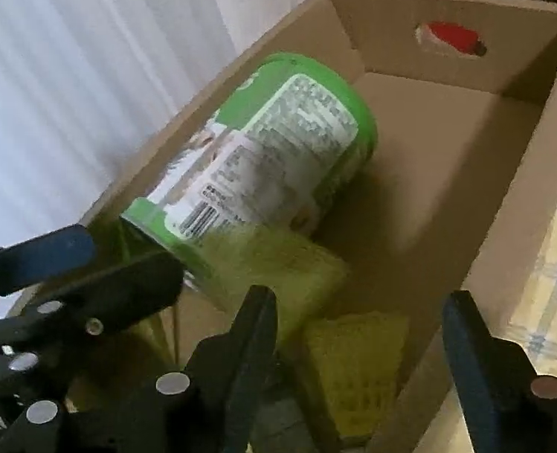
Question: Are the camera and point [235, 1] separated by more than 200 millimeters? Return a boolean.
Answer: True

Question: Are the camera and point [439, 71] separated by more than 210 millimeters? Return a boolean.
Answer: True

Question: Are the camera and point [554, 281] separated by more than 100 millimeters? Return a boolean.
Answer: True

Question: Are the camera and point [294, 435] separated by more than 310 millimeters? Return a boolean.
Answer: False

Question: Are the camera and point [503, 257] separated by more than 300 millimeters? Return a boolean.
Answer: False

